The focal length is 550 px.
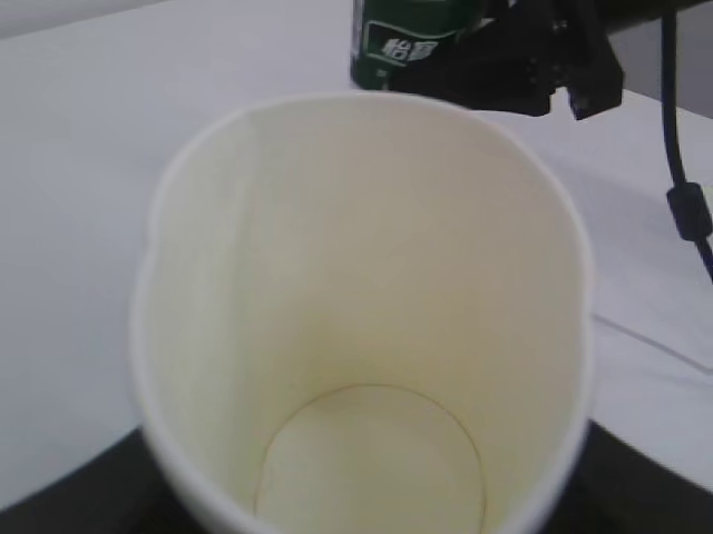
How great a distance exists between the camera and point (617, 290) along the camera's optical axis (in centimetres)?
31.9

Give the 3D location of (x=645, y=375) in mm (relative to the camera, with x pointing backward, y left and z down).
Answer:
(-272, -142, 62)

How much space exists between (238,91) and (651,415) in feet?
1.124

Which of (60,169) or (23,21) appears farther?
(23,21)

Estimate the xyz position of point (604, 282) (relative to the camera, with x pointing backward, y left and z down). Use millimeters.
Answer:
(-324, -145, 20)

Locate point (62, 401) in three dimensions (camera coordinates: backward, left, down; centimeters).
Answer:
(-20.6, 11.0, 5.7)

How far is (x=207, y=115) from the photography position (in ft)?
1.261

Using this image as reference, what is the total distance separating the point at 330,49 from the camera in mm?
523

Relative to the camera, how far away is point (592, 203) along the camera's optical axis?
0.393m

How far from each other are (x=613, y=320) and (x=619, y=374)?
39 mm

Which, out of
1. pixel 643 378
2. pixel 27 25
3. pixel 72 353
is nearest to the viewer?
pixel 72 353

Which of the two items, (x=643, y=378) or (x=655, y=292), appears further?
(x=655, y=292)

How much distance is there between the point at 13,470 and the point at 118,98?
26.9 cm

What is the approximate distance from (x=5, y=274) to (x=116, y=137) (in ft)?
0.415

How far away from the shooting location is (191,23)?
1.656ft

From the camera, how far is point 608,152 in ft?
1.520

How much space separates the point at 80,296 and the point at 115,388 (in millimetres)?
54

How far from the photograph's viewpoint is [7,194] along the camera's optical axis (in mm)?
286

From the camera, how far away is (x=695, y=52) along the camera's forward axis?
0.579 meters

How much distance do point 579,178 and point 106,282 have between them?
1.101 feet

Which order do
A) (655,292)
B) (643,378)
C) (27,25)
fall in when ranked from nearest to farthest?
(643,378) → (655,292) → (27,25)

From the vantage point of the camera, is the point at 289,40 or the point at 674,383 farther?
the point at 289,40

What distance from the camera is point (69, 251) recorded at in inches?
10.38
